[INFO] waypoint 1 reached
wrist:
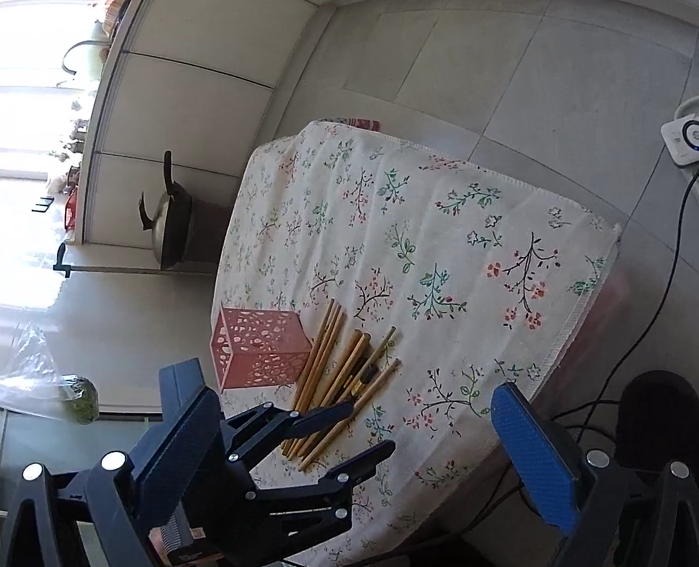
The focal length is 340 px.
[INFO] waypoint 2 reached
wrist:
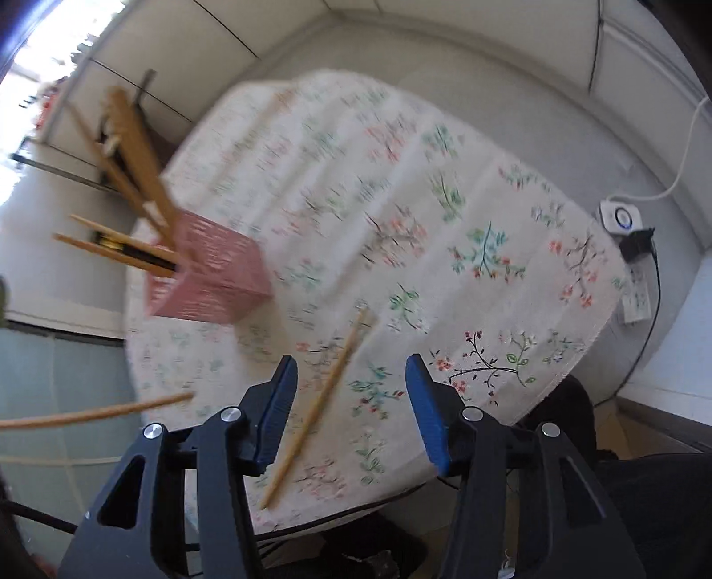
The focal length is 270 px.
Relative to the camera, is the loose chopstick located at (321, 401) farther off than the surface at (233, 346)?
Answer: Nope
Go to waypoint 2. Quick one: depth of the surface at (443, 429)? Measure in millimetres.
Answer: 71
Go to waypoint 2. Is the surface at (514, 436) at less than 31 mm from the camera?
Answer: Nope
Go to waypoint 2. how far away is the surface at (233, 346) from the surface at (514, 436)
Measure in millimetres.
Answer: 265
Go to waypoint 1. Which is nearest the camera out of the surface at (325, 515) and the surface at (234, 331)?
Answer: surface at (325, 515)
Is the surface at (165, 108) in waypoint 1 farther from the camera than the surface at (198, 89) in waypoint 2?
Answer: Yep
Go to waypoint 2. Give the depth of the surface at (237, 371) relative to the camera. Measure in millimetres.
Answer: 257
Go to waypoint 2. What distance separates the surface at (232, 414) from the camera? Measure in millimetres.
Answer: 72
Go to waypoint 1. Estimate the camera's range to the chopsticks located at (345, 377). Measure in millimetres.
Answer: 323
